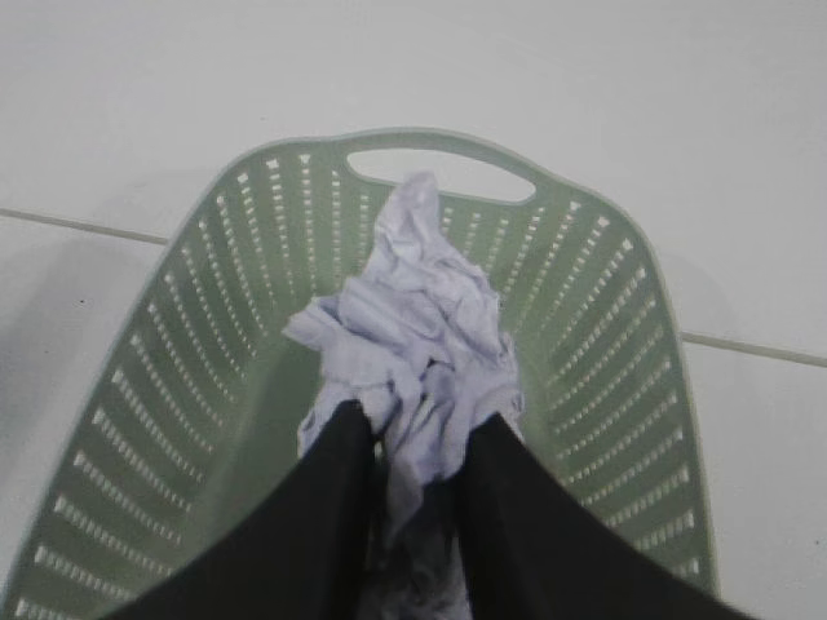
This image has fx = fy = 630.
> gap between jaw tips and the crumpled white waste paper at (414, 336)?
From the fingertips, the distance to the crumpled white waste paper at (414, 336) comes to 17 mm.
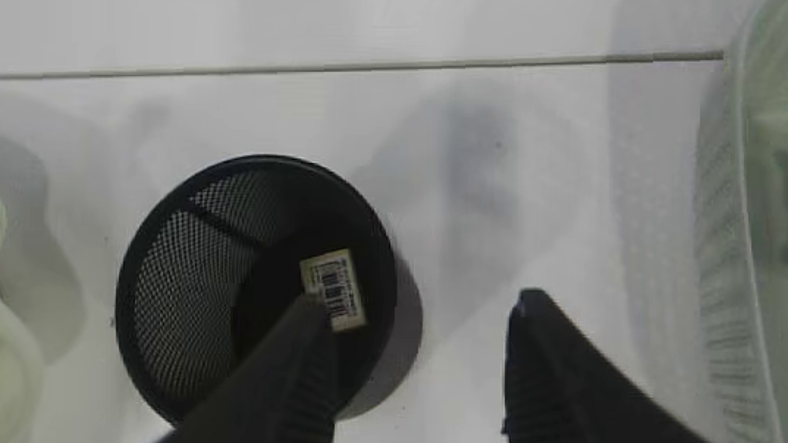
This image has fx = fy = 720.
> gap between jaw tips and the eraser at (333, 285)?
From the fingertips, the distance to the eraser at (333, 285) comes to 180 mm.
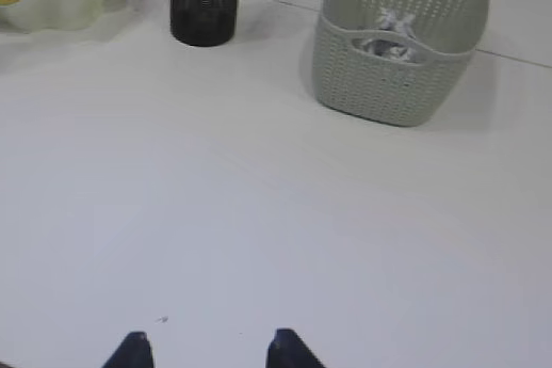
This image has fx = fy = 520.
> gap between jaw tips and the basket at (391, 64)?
From the fingertips, the distance to the basket at (391, 64) comes to 432 mm.
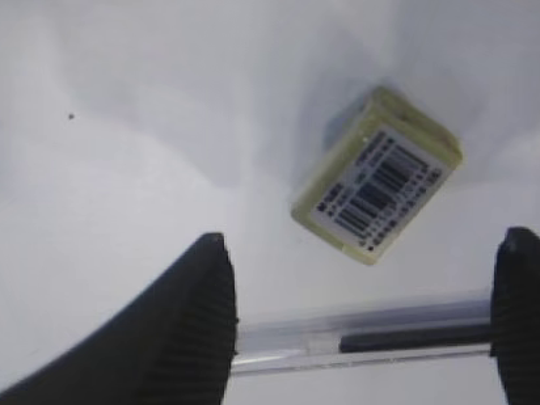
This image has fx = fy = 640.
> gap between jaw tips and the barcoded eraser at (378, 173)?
From the fingertips, the distance to the barcoded eraser at (378, 173) comes to 16 mm.
